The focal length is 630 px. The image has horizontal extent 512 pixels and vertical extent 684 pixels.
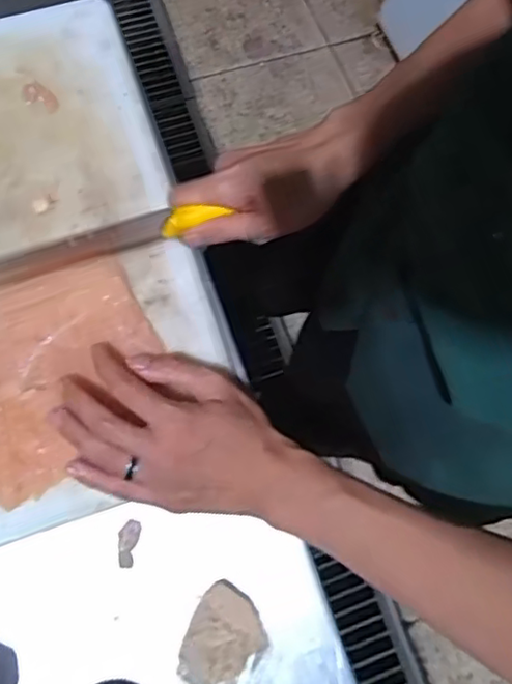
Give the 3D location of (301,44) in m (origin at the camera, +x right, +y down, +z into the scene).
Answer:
(0.128, -0.808, 1.570)

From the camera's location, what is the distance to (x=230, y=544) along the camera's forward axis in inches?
19.76

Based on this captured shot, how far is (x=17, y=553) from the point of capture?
0.470 meters

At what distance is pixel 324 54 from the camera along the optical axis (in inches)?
61.58

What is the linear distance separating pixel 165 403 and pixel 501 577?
0.673ft

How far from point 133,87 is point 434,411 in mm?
367

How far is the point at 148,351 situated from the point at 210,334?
5.2 centimetres

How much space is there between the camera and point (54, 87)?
525 mm

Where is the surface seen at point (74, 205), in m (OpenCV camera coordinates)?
(-0.155, -0.117, 0.509)

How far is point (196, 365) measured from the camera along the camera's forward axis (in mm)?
465

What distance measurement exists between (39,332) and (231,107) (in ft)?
3.861

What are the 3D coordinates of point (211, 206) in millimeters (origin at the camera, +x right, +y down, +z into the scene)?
(-33, -103, 453)

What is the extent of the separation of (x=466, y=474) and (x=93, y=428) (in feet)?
0.792

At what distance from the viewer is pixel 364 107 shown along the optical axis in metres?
0.421

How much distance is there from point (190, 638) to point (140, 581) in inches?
1.82

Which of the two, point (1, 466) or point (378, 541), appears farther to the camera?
point (1, 466)

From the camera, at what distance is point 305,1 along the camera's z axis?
5.247ft

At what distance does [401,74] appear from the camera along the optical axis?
41.1 centimetres

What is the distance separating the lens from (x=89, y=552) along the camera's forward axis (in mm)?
483
